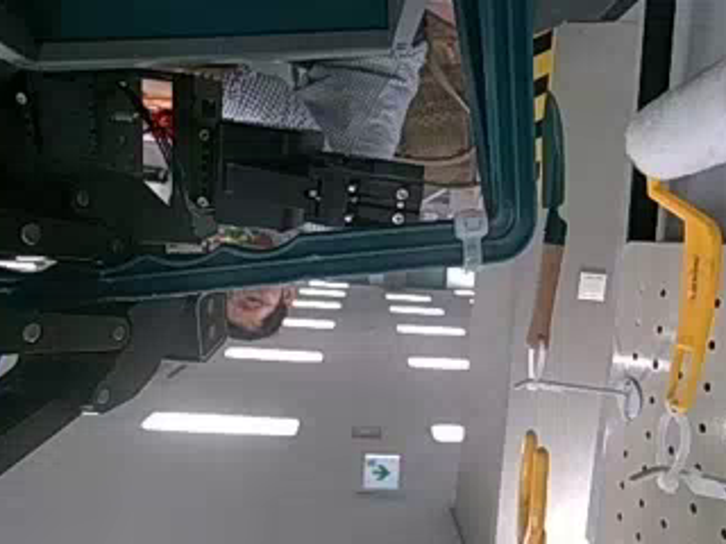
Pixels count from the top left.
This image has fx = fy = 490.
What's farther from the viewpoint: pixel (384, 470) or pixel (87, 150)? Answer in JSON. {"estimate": "pixel (384, 470)"}
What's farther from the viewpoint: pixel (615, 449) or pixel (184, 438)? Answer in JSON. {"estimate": "pixel (184, 438)"}
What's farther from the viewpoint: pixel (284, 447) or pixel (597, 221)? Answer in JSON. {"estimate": "pixel (284, 447)"}
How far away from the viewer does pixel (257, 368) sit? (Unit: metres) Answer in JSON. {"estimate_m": 3.74}
